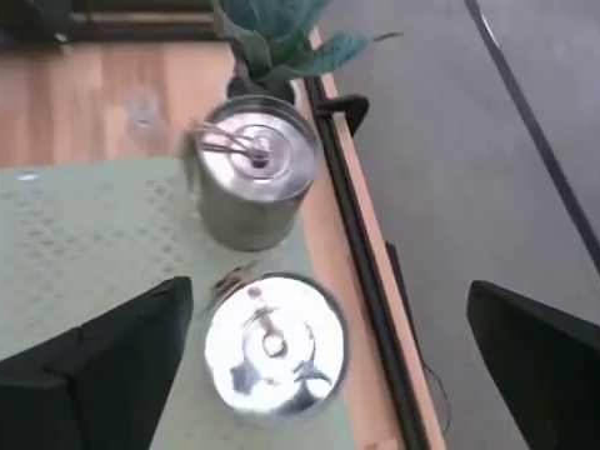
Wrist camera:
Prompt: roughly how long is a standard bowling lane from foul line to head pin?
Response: About 18.3 m (60 ft)

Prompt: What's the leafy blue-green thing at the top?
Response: It's a plant, real or artificial, with broad leaves.

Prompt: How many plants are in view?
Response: There is one plant.

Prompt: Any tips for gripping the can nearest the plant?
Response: Grip it gently around its sides so the thin metal doesn't dent, and keep clear of the leaves.

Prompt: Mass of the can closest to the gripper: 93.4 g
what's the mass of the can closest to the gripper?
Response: The can closest to the gripper has a mass of 93.4 g.

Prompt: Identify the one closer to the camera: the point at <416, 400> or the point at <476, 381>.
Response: point at <416, 400>

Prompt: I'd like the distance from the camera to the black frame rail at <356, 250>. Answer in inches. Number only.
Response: 19.3

